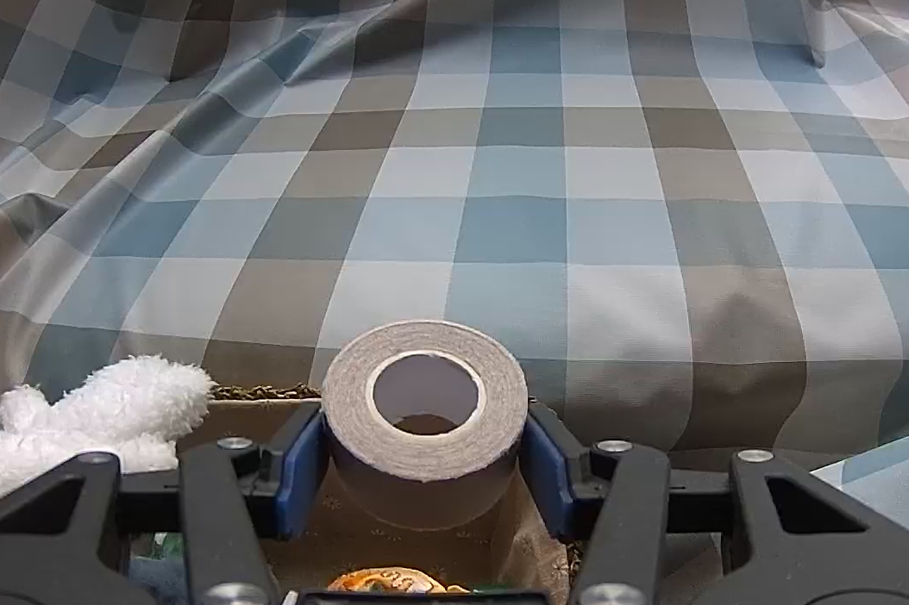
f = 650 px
Q1. To remove the white plush located at (134, 405) from the shot by discarding one half, right or left, which half goes?
A1. left

Q2. If the arm must approach the tape roll located at (422, 401) from the side without crossing over the white plush located at (134, 405) in the image, should it come from the left or right?
A2. right

